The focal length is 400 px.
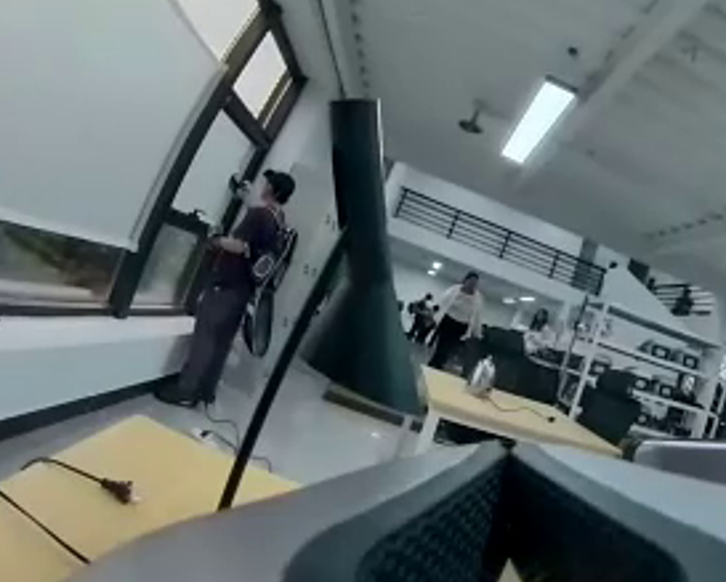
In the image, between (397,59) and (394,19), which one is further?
(397,59)

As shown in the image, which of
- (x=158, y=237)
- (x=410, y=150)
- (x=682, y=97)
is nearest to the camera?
(x=682, y=97)

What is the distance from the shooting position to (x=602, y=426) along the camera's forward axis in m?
1.989

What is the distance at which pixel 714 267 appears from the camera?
11.038 feet

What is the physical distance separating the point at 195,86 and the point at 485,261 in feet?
11.113

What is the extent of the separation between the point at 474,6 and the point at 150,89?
197.5 cm

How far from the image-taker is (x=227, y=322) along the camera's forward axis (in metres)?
2.857

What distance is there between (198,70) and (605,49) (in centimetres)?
246.0

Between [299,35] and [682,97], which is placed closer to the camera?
[682,97]

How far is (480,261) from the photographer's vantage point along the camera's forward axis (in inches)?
176.11

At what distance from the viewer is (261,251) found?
110.63 inches

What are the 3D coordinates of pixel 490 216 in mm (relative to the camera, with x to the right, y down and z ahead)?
(1497, -894, 4583)

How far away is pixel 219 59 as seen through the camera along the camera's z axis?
2.313 metres

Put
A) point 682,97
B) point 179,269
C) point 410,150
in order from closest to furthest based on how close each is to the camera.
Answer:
1. point 682,97
2. point 179,269
3. point 410,150

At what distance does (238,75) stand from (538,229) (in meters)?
3.669

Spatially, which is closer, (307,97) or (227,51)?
(227,51)

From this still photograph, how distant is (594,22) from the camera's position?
1724mm

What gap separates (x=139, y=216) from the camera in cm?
240.4

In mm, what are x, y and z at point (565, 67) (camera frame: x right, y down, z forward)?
(1313, -1563, 2258)

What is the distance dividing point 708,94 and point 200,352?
12.136 ft

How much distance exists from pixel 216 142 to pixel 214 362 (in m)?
1.466

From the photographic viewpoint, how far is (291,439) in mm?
2490

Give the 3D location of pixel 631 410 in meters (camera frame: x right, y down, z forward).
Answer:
(1.414, 0.709, 1.836)
